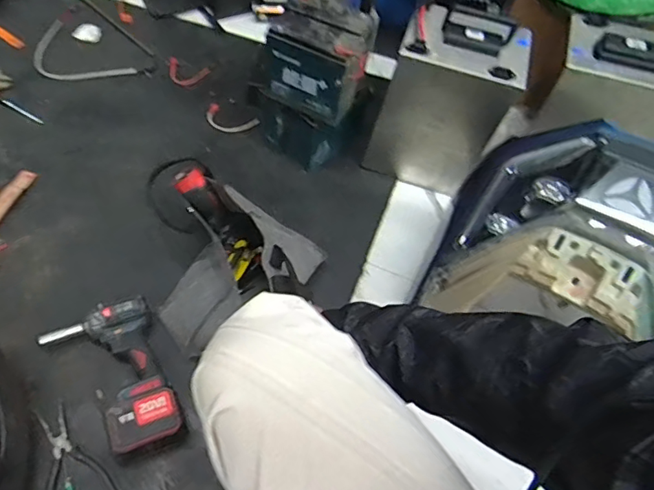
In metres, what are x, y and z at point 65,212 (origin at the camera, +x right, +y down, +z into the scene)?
(-0.557, -0.069, 1.008)

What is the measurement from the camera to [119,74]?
1.25 meters

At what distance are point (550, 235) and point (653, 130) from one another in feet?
1.69

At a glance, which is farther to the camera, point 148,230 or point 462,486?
point 148,230

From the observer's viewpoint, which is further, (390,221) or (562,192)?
(390,221)

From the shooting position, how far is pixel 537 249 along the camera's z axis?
0.83 meters

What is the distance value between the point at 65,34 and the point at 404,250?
110.1 cm

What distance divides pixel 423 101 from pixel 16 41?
110.8cm

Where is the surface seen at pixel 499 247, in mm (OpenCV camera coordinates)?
(259, 1, 846)

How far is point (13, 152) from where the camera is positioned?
1088 mm

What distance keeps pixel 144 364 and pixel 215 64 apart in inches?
31.86

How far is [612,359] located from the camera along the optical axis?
1.359ft

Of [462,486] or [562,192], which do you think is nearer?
[462,486]

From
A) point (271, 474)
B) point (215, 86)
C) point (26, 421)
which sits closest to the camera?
point (271, 474)

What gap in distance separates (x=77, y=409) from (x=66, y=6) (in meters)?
1.17

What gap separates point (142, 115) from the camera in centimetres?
120.7

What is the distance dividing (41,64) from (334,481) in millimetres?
1315

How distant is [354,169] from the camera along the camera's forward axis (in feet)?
3.89

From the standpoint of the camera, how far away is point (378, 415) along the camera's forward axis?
16.64 inches

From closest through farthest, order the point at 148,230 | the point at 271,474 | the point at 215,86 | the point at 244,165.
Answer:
the point at 271,474, the point at 148,230, the point at 244,165, the point at 215,86

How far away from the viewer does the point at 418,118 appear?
1061mm

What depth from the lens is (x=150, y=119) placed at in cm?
120.4

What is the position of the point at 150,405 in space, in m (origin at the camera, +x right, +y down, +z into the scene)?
(-0.280, 0.251, 0.787)
